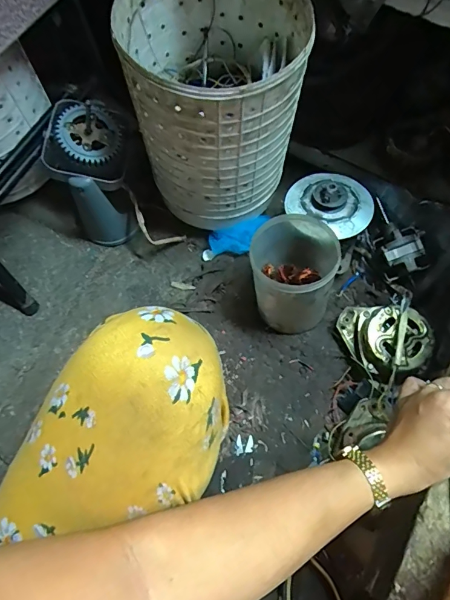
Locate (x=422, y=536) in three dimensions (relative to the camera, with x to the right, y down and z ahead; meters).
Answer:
(0.173, 0.207, 0.359)

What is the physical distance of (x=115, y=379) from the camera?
26.3 cm

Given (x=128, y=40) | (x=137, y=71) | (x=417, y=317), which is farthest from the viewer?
(x=417, y=317)

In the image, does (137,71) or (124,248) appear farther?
(124,248)

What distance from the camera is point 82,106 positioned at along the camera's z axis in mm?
672

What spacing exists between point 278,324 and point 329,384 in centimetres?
13.8

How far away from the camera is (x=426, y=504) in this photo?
369 mm

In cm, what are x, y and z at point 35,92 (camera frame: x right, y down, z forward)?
(-34.0, -37.4, 73.0)

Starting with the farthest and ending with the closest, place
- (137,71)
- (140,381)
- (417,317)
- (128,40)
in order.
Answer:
1. (417,317)
2. (128,40)
3. (137,71)
4. (140,381)

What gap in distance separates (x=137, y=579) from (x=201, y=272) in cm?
60.0

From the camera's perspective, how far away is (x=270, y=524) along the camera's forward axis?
11.84 inches

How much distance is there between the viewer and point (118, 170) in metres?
0.695

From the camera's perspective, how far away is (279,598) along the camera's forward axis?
0.567m

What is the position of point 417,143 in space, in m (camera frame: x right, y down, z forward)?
(0.354, -0.288, 0.746)

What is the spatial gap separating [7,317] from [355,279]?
2.194 ft

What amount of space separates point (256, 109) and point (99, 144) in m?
0.300

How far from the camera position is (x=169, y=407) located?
0.267 m

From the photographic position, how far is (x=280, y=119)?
1.860ft

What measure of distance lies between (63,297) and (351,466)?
624 mm

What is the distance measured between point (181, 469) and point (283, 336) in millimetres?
474

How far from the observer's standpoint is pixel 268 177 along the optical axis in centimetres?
69.6

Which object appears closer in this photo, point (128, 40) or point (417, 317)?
point (128, 40)

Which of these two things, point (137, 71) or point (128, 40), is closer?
point (137, 71)
